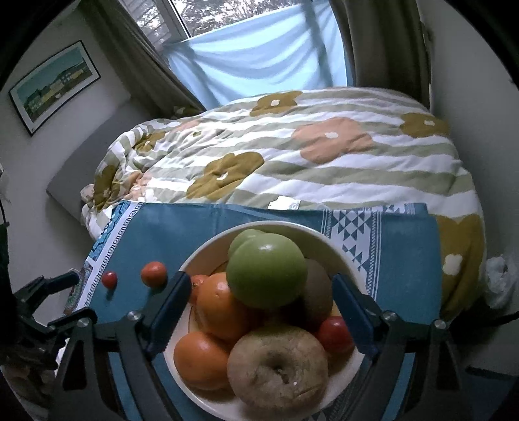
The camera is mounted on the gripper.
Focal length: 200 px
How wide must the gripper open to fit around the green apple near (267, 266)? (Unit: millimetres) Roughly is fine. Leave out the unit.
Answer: 53
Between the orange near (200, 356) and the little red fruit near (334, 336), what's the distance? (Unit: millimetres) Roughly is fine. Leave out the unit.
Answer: 103
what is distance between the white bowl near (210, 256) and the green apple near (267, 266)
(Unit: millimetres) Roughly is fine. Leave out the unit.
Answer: 119
